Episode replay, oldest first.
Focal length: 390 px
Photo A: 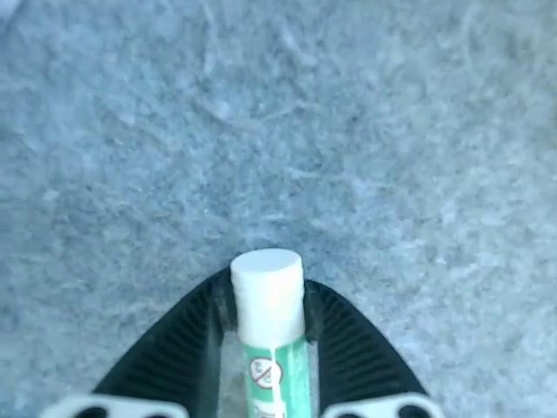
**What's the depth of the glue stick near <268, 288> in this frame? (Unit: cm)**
10.5

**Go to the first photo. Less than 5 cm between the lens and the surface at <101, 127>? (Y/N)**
N

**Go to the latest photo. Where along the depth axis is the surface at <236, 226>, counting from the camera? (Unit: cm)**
11.7

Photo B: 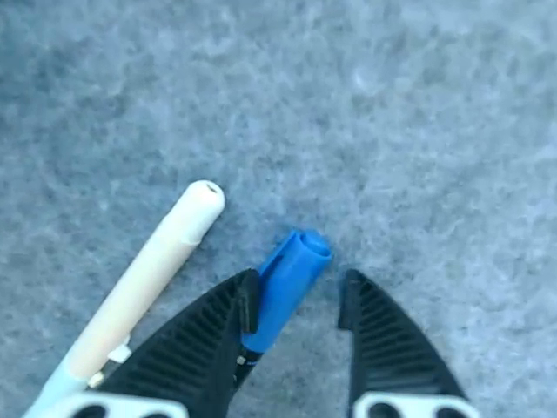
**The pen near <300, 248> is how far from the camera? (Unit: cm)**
10.9

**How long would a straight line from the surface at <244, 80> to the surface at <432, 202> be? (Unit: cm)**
6.1

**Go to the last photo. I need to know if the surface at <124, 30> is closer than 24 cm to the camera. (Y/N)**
Y

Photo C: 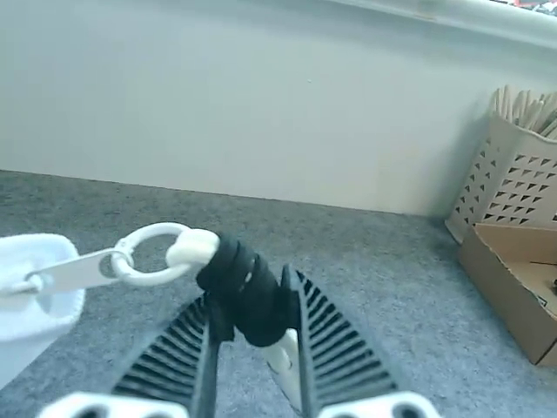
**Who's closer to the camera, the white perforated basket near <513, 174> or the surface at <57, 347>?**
surface at <57, 347>

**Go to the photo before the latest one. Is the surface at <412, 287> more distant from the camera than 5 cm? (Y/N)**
Y

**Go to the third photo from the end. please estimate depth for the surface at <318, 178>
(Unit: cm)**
11.3

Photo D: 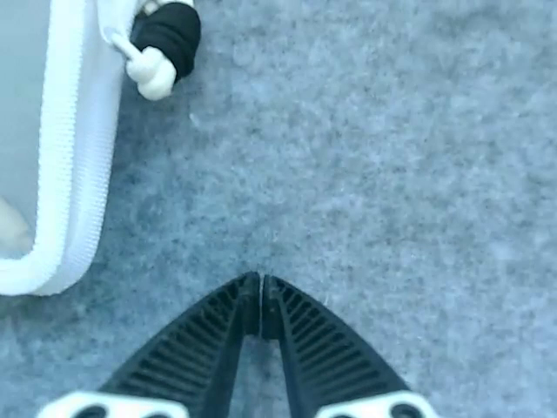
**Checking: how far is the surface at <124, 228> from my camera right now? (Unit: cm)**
13.9

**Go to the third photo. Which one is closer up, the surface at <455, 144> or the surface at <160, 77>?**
surface at <160, 77>

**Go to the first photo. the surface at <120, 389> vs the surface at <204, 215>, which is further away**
surface at <204, 215>

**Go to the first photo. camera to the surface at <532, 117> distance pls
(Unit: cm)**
11.1

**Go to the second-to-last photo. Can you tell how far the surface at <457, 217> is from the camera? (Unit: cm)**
52.0

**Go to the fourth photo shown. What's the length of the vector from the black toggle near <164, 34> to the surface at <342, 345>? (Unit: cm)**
10.4

